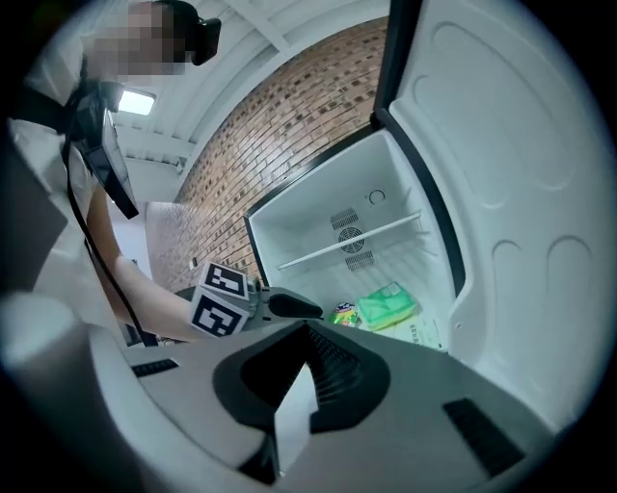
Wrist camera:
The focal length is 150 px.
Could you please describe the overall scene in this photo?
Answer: A fisheye view shows an open, white-lined compartment with a divider and a few items at the bottom, including a green package. A person with a blurred face stands on the left, near a white cube bearing black square markers. Behind them are a brick wall and a pale ceiling with a bright light.
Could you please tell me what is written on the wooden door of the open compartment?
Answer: The door of the open compartment is white and smooth-looking with moulded shapes, not wooden.
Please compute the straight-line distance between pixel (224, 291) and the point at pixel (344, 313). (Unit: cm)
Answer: 35.5 cm
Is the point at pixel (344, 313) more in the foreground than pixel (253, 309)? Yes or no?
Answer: No
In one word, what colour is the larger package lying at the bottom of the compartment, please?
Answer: Green
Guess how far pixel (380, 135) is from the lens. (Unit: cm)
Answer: 21.1 cm
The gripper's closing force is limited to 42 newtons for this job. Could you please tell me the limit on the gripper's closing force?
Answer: 42 newtons
